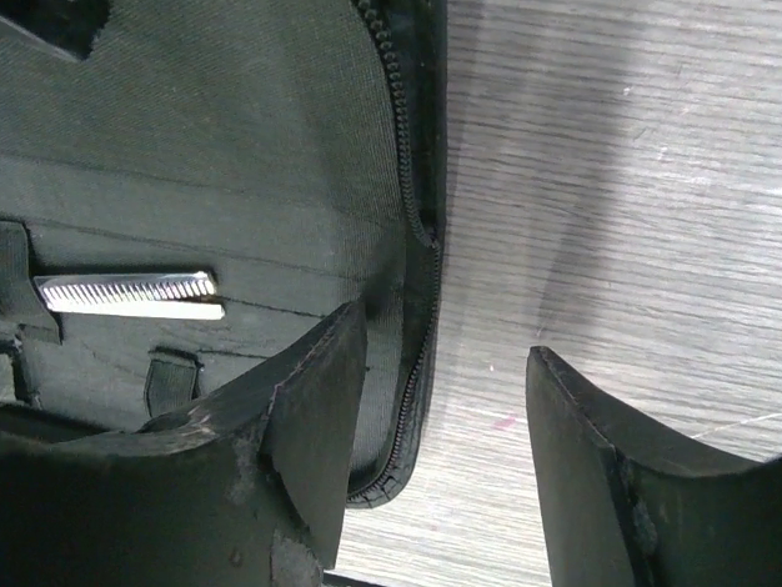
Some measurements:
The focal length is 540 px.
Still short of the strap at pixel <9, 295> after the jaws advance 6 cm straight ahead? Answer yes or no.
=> No.
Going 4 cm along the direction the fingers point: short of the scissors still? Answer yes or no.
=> No.
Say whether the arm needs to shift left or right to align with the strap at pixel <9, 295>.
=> left
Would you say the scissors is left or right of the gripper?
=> left
